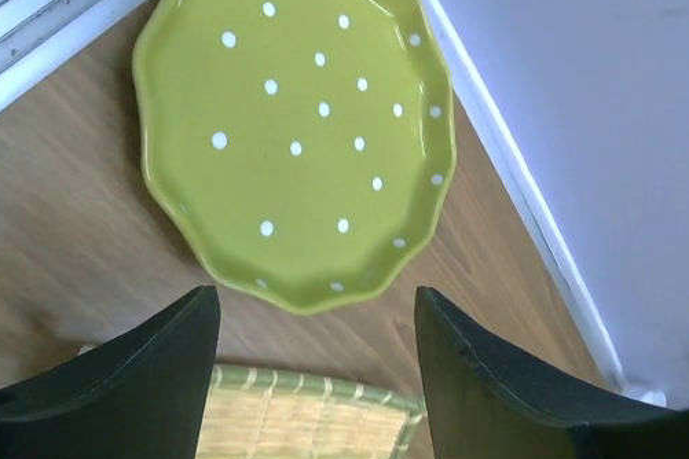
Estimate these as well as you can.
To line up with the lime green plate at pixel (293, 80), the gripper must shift left.
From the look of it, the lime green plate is 0.28 m from the camera.
